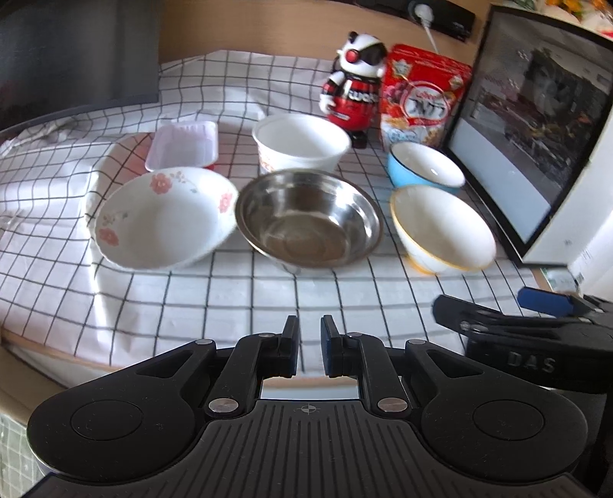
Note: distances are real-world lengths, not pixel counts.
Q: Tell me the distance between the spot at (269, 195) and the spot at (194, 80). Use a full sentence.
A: In the real scene, the spot at (269, 195) and the spot at (194, 80) are separated by 14.7 in, point to point.
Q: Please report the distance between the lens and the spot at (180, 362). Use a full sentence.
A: The spot at (180, 362) has a depth from the camera of 3.1 in.
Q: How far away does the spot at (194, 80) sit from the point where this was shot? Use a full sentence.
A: In camera coordinates, the spot at (194, 80) has a depth of 19.0 in.
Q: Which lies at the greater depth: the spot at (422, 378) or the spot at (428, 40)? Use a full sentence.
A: Between the spot at (428, 40) and the spot at (422, 378), the one that lies farther from the camera is the spot at (428, 40).
